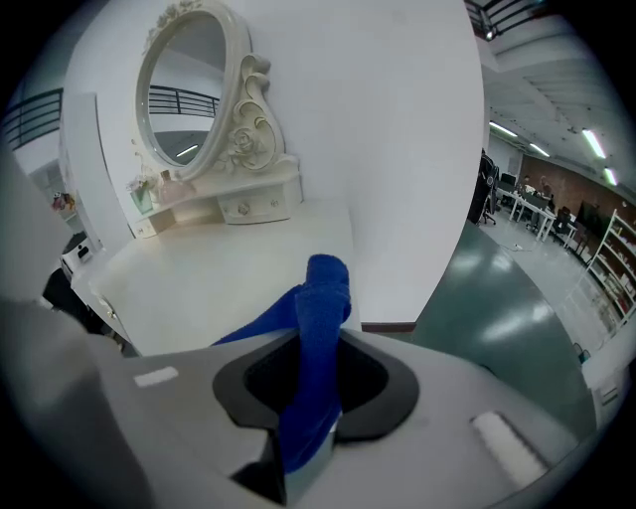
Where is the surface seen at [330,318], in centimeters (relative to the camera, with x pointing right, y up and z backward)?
(0.7, -3.9, -8.6)

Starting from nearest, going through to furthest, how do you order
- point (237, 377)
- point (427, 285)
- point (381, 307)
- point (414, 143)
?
1. point (237, 377)
2. point (414, 143)
3. point (427, 285)
4. point (381, 307)

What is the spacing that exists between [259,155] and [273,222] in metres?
0.188

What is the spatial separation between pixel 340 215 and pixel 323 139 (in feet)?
0.668

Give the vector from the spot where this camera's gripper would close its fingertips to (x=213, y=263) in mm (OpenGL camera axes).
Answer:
(-175, 35, -122)

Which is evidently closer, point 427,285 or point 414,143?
point 414,143

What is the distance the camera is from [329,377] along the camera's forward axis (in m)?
0.073

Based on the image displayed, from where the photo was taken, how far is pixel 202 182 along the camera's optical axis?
0.389m

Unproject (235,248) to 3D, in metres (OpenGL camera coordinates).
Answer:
(-0.155, 0.010, -0.259)

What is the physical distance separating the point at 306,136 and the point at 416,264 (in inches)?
22.05

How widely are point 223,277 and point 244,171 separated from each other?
0.314 metres

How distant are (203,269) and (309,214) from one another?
0.248 metres

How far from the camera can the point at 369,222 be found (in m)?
0.438

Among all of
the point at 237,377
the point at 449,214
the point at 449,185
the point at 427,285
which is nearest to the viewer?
the point at 237,377

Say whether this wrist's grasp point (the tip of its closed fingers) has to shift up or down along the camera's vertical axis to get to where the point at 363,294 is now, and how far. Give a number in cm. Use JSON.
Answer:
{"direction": "down", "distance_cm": 13.2}

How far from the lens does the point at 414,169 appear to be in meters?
0.323

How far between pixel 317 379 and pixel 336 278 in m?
0.065

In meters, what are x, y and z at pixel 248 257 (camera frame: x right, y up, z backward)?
(-0.113, -0.007, -0.232)

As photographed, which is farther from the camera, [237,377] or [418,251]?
[418,251]

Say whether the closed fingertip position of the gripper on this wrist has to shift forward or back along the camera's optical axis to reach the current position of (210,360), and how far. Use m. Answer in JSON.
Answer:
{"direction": "back", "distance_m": 0.054}

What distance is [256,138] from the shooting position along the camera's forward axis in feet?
0.992

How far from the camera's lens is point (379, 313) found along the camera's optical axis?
0.719 metres

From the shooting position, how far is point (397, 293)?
61.1 cm

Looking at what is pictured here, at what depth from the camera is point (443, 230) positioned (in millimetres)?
414

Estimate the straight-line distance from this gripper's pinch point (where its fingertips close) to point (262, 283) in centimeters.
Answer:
10.6

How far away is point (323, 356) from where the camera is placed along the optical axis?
78 mm

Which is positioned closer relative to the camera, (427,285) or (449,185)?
(449,185)
